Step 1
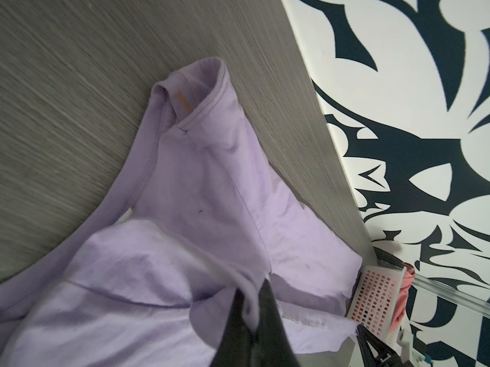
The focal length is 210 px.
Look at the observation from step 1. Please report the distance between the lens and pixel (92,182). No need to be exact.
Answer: 6 in
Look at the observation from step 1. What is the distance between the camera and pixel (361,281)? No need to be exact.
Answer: 25 in
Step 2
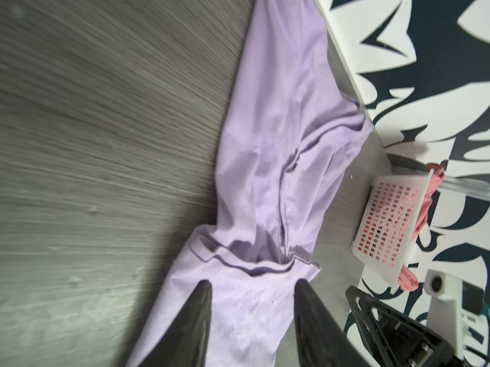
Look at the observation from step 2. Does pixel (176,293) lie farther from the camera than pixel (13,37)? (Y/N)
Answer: Y
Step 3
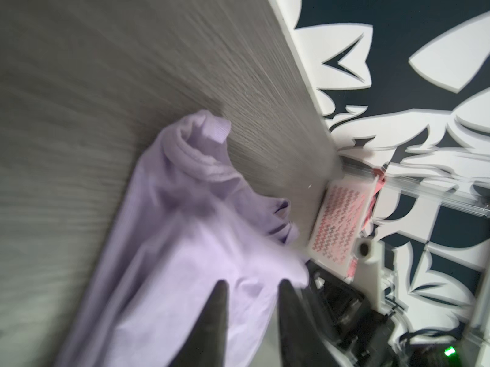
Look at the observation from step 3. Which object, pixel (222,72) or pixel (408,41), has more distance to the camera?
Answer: Pixel (408,41)
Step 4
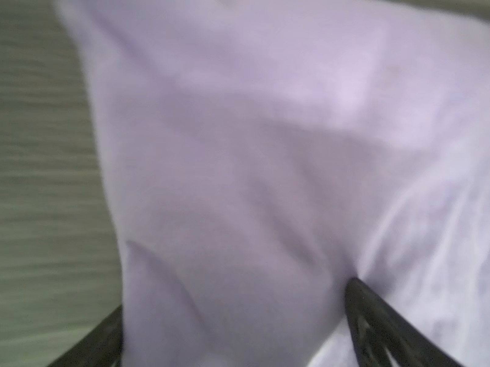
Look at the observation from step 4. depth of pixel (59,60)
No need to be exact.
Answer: 3 in
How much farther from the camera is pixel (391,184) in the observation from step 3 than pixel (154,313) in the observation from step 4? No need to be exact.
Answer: 24 in
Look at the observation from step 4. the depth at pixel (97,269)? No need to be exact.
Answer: 4 in
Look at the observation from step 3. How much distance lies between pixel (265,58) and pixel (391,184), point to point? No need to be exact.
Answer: 29 in
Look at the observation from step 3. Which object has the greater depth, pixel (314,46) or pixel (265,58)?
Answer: Pixel (314,46)
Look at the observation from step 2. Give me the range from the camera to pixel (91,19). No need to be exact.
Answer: 4 in
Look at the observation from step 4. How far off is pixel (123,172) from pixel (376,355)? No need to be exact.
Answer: 5 in
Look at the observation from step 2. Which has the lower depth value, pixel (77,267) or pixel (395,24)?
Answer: Pixel (77,267)
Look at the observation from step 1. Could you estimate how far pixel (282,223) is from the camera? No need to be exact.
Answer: 12 in
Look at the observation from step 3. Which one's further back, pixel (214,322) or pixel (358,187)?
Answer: Pixel (358,187)
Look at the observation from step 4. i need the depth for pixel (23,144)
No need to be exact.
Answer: 3 in
